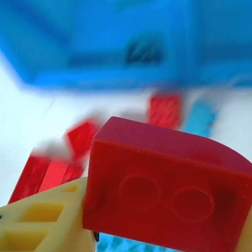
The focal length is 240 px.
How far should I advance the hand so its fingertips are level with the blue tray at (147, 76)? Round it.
about 13 centimeters
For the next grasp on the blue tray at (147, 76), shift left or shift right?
left
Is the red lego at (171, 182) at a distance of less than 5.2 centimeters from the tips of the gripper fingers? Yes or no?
yes
